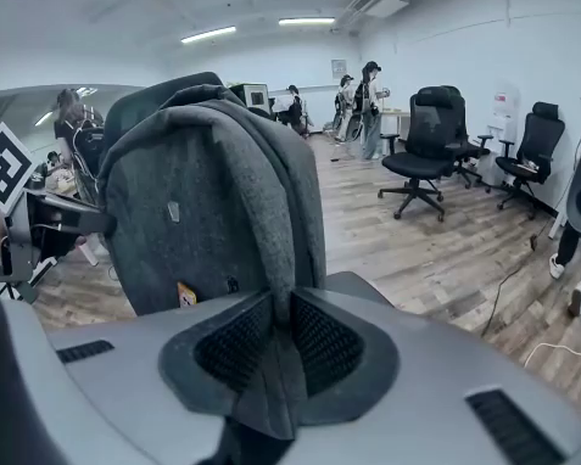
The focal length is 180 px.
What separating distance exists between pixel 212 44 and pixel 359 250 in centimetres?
595.3

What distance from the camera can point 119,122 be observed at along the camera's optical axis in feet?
0.965

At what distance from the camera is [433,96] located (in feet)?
3.563

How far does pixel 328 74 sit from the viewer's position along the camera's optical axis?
3.996 m

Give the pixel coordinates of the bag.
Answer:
[196,205]

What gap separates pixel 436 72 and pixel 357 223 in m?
3.112

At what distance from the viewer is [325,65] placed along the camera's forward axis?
381.6cm

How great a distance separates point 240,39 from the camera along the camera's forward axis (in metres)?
3.145

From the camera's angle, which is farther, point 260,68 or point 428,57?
point 260,68

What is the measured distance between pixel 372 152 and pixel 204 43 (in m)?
5.222

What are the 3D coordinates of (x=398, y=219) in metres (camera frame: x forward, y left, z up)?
(1.465, -0.936, 0.087)

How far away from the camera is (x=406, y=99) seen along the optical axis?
276.3 cm

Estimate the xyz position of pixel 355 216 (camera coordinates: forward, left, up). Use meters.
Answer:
(1.614, -0.585, 0.139)

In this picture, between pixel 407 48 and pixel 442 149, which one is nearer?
pixel 442 149

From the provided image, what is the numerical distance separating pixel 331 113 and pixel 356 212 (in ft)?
14.731

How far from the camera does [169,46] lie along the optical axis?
275.1 centimetres

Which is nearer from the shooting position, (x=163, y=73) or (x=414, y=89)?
(x=414, y=89)

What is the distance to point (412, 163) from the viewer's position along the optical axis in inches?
50.80
